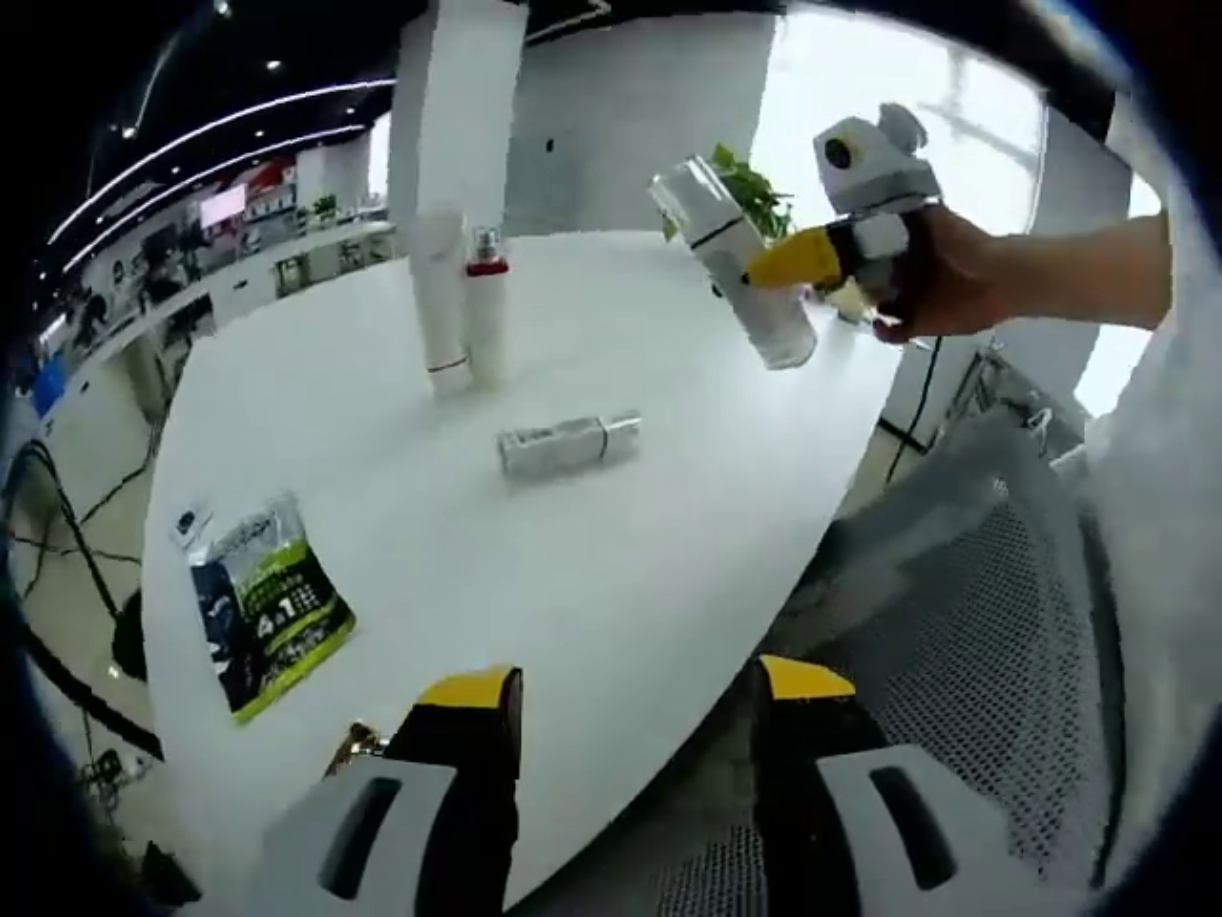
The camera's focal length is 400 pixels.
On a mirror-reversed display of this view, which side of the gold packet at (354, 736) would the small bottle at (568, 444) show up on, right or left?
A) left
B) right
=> A
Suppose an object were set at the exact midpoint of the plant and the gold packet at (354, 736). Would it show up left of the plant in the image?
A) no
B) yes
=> B
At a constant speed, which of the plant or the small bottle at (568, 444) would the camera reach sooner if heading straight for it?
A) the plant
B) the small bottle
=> B
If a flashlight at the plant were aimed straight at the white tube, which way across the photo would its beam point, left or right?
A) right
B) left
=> B
